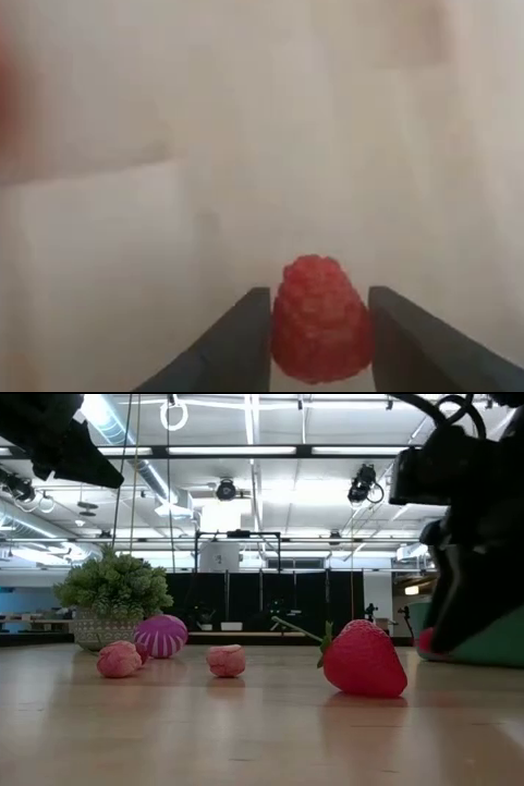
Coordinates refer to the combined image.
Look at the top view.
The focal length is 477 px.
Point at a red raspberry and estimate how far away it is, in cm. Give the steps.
Position in the image: (322, 318)
Opposite edges: (322, 255), (322, 383)
Size in the image = 383 − 255 = 128 px
True size ≈ 2.7 cm
Depth = focal length × true size / size in the image = 477 × 2.7 / 128 = 10.1 cm
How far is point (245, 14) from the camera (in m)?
0.14
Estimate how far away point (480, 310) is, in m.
0.14
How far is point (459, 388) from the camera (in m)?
0.06
